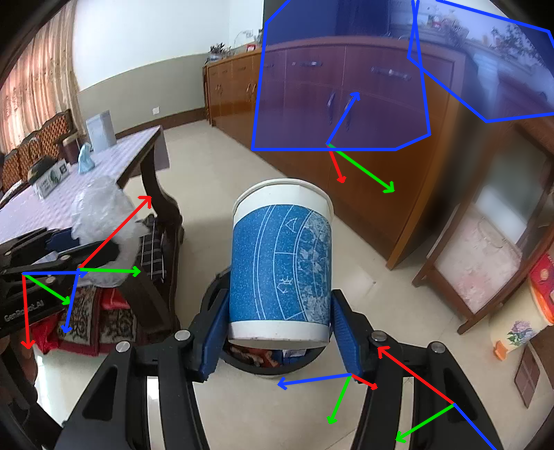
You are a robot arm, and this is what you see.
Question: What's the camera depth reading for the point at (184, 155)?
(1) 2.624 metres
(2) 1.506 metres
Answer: (2) 1.506 metres

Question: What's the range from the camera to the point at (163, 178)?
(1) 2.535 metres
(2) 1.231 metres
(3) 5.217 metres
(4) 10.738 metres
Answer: (2) 1.231 metres

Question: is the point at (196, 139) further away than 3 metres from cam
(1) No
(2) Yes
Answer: (1) No

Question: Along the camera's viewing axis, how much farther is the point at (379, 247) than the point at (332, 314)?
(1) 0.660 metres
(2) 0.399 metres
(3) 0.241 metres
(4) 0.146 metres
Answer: (1) 0.660 metres

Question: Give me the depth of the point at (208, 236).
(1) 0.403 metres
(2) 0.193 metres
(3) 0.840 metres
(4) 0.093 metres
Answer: (3) 0.840 metres

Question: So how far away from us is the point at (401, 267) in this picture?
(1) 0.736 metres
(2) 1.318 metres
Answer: (1) 0.736 metres

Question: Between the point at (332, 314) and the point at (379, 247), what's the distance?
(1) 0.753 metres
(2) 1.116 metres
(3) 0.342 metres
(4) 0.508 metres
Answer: (1) 0.753 metres

